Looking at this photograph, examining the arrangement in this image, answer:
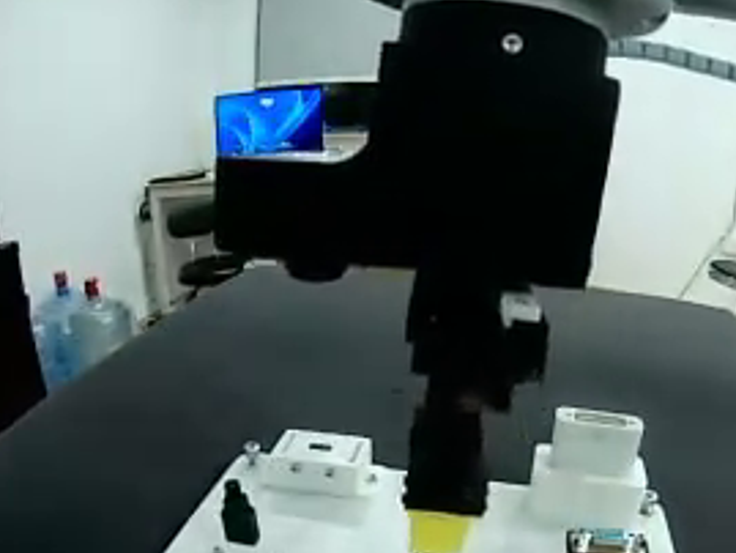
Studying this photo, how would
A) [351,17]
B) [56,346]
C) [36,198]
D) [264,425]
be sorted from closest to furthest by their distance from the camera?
[264,425], [56,346], [36,198], [351,17]

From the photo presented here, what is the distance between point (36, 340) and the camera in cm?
178.5

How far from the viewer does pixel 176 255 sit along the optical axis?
2814mm

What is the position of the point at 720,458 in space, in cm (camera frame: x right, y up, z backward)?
(24.8, -11.5, -33.6)

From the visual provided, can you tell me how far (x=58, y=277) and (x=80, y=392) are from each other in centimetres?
180.2

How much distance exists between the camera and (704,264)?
2663mm

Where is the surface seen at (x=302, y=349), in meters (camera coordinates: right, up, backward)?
(-0.061, -0.066, -0.531)

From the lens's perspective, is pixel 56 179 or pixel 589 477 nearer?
pixel 589 477

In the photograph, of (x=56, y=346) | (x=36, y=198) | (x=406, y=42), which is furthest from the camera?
(x=36, y=198)

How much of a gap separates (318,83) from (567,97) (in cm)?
312.4

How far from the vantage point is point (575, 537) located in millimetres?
197

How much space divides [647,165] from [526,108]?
2.953m

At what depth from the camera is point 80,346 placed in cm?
182.2

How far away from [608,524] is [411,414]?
0.172 meters

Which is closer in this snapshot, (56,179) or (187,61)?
(56,179)

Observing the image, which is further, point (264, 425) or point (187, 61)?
point (187, 61)

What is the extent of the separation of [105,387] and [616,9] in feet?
1.538

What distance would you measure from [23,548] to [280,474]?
159mm

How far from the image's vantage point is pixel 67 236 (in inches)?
89.54

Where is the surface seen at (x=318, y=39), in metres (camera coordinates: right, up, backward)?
(-0.314, 1.427, -3.231)

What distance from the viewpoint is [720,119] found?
98.88 inches

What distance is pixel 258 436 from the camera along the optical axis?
0.375 metres

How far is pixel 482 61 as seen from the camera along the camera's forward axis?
0.141 m
